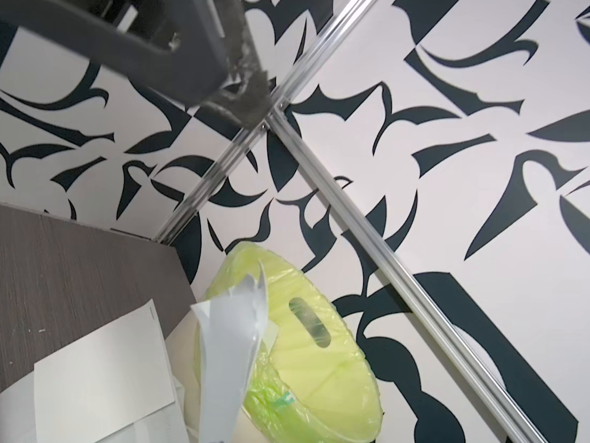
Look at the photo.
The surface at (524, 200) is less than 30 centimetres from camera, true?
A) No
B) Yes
A

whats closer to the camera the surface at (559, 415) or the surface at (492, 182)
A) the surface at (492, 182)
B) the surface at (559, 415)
B

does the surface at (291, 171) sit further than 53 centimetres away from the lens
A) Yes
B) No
A

